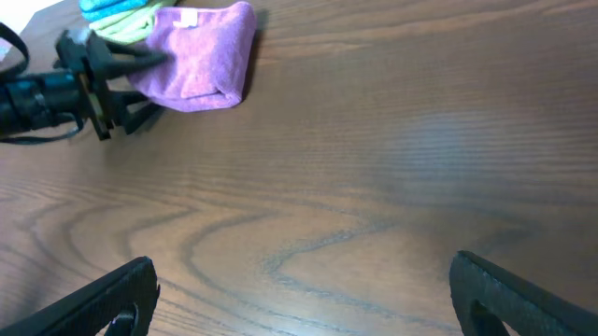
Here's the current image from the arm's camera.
**Quick check: fingertips to the cloth near (x=193, y=83), along the approach axis, how far? I need it in mm. No need to be exact.**
The cloth near (x=193, y=83): 267 millimetres.

**What left-right shift would put the TCP in line with the cloth near (x=193, y=83)? I need it in mm. No need to be exact.**
Approximately 114 millimetres left.

